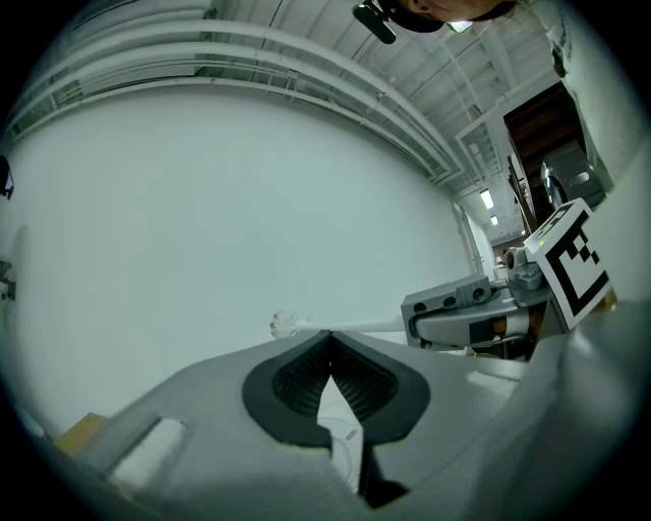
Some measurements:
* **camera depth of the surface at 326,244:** 70.3 cm
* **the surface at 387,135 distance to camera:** 118.3 cm
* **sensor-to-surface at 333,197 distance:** 80.2 cm
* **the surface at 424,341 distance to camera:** 12.9 cm
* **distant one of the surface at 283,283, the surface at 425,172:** the surface at 425,172
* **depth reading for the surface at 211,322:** 41.5 cm
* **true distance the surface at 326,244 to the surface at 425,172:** 204.3 cm
